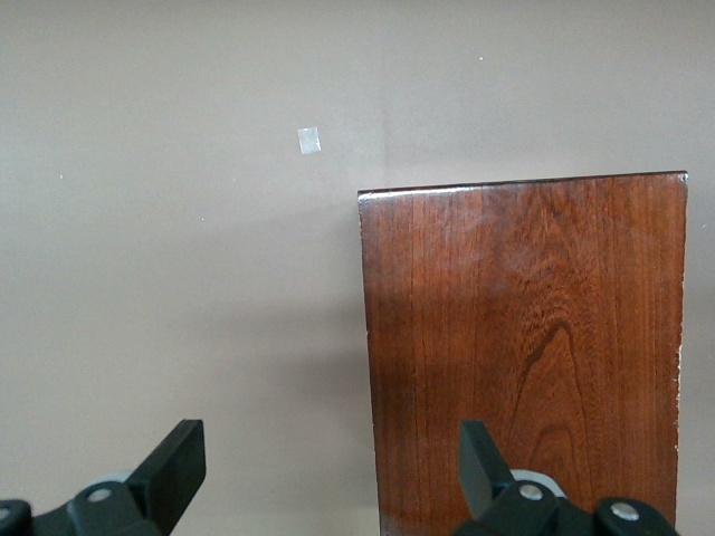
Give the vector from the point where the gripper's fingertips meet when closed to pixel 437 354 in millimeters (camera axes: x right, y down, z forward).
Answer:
(72, 4, 186)

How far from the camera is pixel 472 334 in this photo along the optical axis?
1.143ft

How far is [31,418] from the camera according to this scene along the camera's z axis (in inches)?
22.84

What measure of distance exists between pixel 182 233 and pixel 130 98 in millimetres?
175

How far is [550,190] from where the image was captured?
33.3 centimetres

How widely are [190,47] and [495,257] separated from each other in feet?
1.45

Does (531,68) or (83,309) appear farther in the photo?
(83,309)

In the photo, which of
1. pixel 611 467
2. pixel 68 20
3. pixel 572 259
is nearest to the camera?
pixel 572 259

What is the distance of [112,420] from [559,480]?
54.9cm

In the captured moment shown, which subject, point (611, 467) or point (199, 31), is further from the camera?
point (199, 31)

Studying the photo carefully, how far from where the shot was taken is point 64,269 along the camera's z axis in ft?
1.82

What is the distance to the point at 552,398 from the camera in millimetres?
356

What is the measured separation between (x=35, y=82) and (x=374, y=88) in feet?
1.36

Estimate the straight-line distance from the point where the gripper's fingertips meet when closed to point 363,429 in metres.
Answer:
0.44

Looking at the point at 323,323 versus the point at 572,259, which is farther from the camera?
the point at 323,323

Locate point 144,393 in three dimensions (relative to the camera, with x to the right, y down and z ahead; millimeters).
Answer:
(-289, 161, 575)

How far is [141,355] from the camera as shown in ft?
1.86

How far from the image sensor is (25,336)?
566 millimetres

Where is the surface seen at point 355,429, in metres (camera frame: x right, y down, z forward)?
(-0.007, 0.210, 0.579)

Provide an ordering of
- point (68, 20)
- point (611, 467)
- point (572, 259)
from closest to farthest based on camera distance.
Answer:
point (572, 259)
point (611, 467)
point (68, 20)

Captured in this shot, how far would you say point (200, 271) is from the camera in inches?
21.77

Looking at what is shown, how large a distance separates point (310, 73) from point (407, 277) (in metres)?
0.32

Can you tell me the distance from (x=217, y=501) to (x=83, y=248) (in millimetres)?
385

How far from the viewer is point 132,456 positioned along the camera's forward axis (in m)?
0.59

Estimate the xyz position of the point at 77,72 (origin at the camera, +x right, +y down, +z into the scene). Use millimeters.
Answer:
(-345, -244, 522)

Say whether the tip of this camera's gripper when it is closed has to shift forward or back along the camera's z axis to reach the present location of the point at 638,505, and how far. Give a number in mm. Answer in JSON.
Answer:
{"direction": "back", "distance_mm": 65}

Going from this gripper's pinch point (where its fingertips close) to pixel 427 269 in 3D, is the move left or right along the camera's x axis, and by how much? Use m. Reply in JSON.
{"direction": "right", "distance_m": 0.063}
